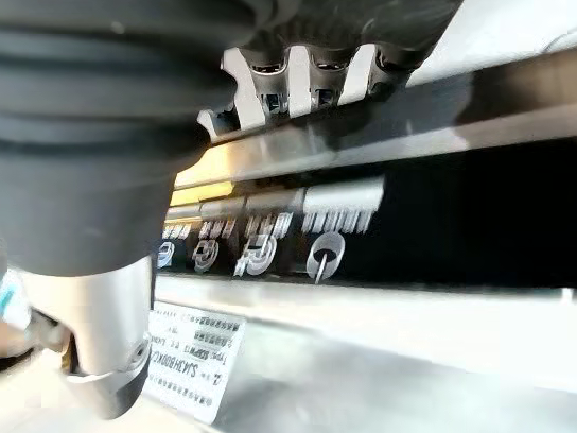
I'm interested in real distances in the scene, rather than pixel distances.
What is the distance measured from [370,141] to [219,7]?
0.109 metres

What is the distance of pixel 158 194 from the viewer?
83mm

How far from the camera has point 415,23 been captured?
0.493 ft

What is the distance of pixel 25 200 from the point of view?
6.7cm

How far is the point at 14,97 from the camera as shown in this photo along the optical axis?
52 mm

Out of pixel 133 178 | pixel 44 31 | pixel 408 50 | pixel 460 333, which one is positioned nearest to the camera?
pixel 44 31

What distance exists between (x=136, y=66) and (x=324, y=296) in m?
0.112

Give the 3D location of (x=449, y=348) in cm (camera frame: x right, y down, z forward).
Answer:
(5.6, 4.7, 11.7)

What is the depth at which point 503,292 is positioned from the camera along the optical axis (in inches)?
4.53

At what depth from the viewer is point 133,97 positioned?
0.057 meters

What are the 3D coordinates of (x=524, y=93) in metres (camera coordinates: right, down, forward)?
(0.094, -0.048, 0.139)

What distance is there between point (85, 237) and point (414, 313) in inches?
4.32

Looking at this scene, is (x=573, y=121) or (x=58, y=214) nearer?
(x=58, y=214)

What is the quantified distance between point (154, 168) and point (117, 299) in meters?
0.067

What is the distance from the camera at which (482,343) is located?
11.2 cm

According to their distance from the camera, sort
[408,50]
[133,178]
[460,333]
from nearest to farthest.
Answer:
[133,178]
[460,333]
[408,50]

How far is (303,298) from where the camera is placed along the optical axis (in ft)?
0.478

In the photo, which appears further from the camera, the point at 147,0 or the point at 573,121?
the point at 573,121

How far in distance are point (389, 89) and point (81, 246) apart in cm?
14.8

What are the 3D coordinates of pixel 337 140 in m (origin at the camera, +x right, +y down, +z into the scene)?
(0.024, -0.036, 0.164)

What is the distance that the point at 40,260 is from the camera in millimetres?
85

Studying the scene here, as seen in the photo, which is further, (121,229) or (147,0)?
(121,229)

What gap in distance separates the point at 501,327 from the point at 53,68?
137 millimetres
